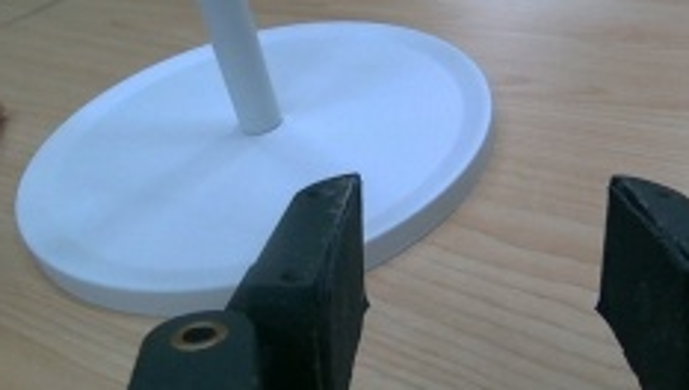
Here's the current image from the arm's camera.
Q1. Along the viewing direction, how far away is the spot at pixel [640, 155]? Roughly is fine.
A1. ~24 cm

Q2. Based on this photo, what's the distance between the spot at pixel [495, 196] and the spot at pixel [654, 36]? Roughly is fine.
A2. ~15 cm

Q3. I'd like the distance from the camera to the spot at pixel [654, 36]. Roughly is fine.
A3. ~32 cm

Q4. Along the viewing direction, how far away is the spot at pixel [495, 196]? Roughly is fine.
A4. ~24 cm

Q5. Depth reading at the spot at pixel [16, 98]? Roughly is fine.
A5. ~41 cm

